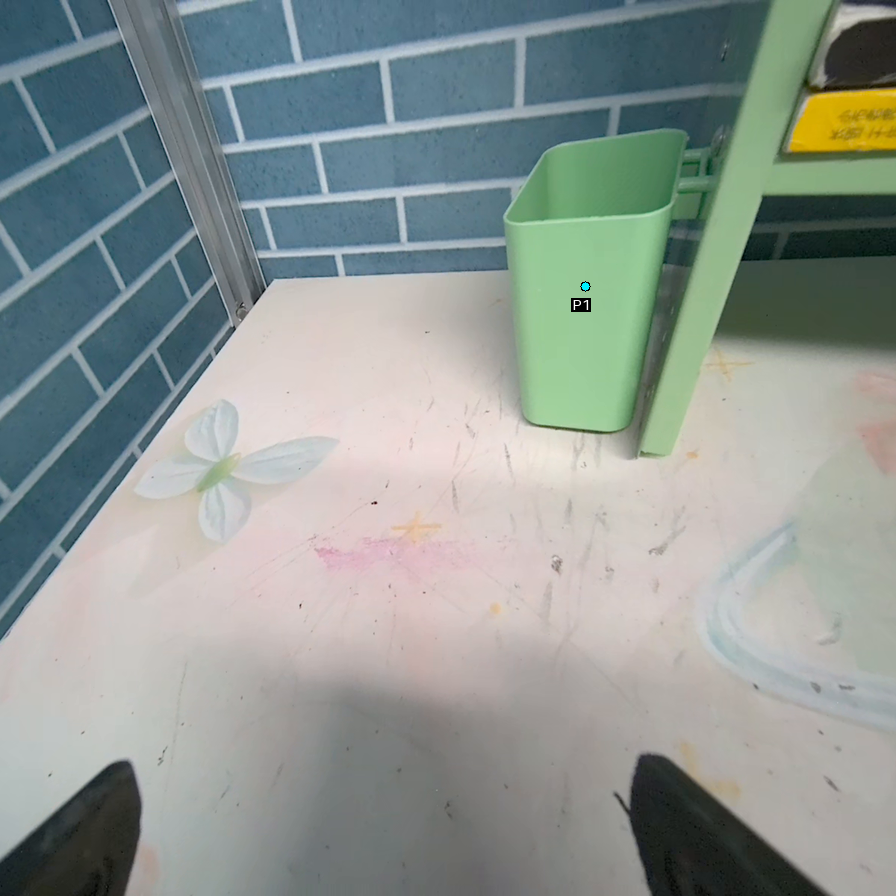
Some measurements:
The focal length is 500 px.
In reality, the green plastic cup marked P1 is 2.4 in wide.
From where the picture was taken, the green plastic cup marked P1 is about 8.0 in away.
